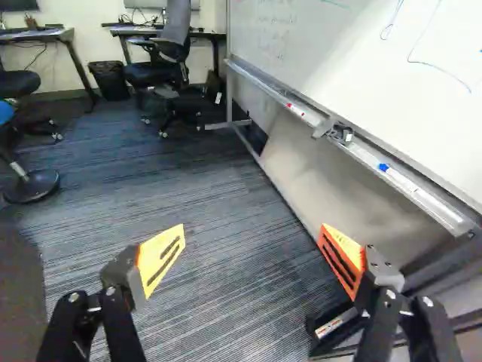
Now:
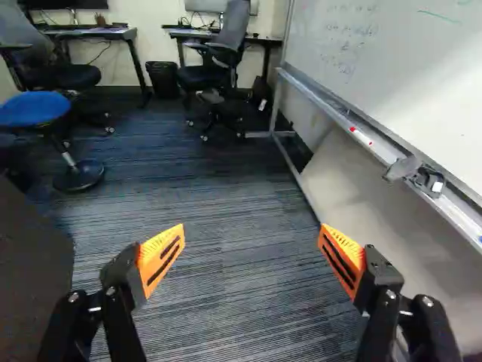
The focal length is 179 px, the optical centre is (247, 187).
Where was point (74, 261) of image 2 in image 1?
[43, 267]
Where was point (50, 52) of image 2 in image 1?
out of view
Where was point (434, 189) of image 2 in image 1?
[346, 140]
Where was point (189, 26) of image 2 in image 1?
[131, 23]
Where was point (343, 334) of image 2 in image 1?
[308, 277]
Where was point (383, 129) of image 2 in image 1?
[310, 101]
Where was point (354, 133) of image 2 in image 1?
[290, 108]
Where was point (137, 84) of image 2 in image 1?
[81, 87]
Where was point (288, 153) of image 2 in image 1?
[248, 139]
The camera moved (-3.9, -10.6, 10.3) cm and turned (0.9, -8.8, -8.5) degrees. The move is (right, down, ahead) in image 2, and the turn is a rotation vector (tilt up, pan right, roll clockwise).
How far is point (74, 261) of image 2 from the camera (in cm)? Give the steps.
In image 1: (43, 267)
Lens distortion: too large to triangulate
Estimated depth ~ 90.3 cm
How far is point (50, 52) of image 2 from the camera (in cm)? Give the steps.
In image 1: out of view, so can't triangulate
Estimated depth ~ 142.1 cm
